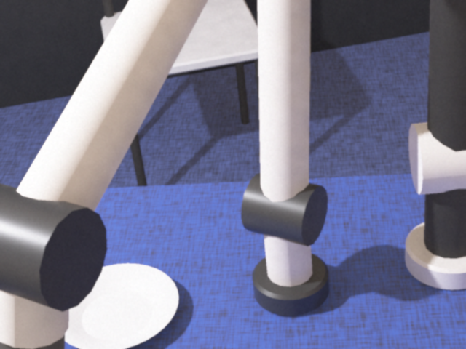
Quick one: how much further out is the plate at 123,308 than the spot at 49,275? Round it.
approx. 0.6 meters
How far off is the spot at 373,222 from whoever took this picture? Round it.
approx. 1.3 meters
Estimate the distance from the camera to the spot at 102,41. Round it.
approx. 3.2 meters
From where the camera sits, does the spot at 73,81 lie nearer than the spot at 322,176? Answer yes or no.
no
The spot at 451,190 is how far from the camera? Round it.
approx. 1.1 meters
